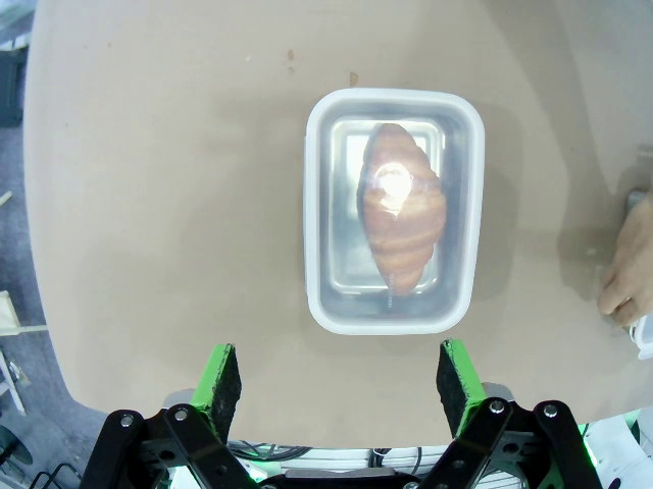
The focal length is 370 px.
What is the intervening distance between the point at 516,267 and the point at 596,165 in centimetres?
14.2

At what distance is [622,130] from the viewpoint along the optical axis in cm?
29.3

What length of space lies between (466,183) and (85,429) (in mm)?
2121

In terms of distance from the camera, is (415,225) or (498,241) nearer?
(415,225)

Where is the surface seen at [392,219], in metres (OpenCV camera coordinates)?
(0.051, -0.024, 0.285)

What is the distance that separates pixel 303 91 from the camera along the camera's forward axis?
0.299 m

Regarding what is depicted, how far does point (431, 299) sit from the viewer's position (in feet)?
1.117

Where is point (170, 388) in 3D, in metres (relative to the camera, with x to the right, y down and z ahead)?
(-0.183, 0.164, 0.390)

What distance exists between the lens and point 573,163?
307 mm

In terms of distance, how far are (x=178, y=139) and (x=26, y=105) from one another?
0.718ft

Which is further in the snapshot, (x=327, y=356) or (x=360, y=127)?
(x=327, y=356)

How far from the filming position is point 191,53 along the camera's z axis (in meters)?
0.290

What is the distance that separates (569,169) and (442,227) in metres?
0.161

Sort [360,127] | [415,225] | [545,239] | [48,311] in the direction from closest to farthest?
1. [415,225]
2. [360,127]
3. [545,239]
4. [48,311]

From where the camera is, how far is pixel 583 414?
0.398 m

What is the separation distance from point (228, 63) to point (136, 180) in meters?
0.142

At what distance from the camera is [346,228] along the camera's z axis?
33.2 cm

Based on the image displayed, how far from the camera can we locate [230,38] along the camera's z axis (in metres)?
0.286

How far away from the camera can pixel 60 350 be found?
0.387 m

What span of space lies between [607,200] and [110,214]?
0.524m

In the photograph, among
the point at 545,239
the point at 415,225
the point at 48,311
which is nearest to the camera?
the point at 415,225

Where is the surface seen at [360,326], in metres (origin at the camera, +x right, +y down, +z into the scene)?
(0.030, 0.066, 0.313)

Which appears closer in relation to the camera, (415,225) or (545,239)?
(415,225)
